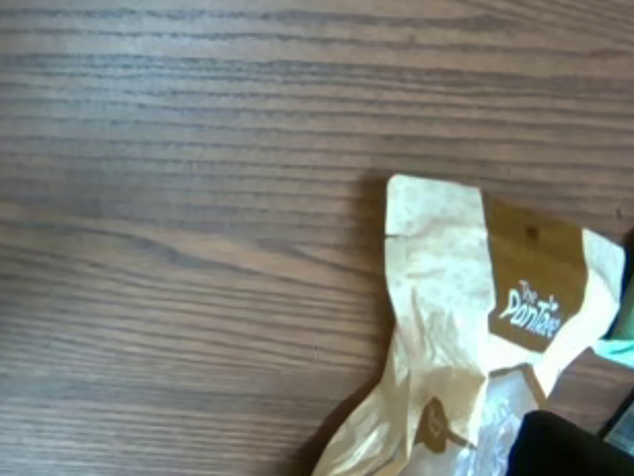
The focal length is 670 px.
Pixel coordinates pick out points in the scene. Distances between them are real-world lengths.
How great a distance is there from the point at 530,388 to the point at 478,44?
167 mm

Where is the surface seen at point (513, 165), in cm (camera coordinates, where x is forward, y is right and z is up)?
(34.9, 9.3, 3.6)

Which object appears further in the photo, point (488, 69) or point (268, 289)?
point (488, 69)

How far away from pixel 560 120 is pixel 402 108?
3.48 inches

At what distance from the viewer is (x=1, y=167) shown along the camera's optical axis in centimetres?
24.6

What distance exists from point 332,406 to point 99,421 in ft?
0.373

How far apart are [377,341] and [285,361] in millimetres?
48

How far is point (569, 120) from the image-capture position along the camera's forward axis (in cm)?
35.6

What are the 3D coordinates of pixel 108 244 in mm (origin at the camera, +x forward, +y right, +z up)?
(272, -88, -3)

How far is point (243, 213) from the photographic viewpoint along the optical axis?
29.5 centimetres

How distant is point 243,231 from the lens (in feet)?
0.974

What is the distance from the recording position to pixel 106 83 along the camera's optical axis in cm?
25.6

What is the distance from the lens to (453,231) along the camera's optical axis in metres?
0.296

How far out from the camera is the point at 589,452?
0.293ft

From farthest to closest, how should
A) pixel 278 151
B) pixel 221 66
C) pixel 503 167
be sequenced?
1. pixel 503 167
2. pixel 278 151
3. pixel 221 66

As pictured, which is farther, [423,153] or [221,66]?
[423,153]

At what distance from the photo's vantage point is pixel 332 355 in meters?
0.332

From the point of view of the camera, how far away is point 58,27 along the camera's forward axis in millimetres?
243

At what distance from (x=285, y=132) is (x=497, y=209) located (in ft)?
0.327

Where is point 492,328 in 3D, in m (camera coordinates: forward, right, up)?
(0.299, 0.071, -0.037)

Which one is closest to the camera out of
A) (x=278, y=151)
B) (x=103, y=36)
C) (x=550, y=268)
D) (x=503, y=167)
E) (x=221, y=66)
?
(x=103, y=36)

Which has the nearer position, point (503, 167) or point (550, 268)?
point (550, 268)

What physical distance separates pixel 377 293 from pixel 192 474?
12.3cm
